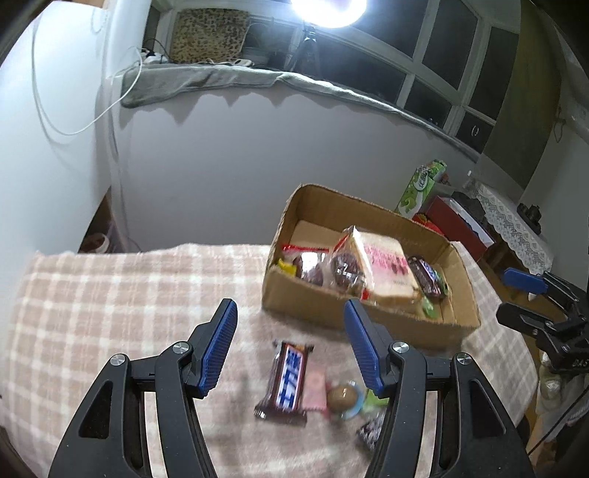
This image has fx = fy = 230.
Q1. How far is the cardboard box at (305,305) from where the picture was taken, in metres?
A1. 0.199

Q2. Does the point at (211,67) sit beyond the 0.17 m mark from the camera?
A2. Yes.

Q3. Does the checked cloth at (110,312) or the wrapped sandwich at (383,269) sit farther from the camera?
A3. wrapped sandwich

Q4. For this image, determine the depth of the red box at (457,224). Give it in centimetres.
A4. 73.4

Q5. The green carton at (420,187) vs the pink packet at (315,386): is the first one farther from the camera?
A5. Yes.

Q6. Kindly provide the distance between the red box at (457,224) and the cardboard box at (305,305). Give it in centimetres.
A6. 83.9

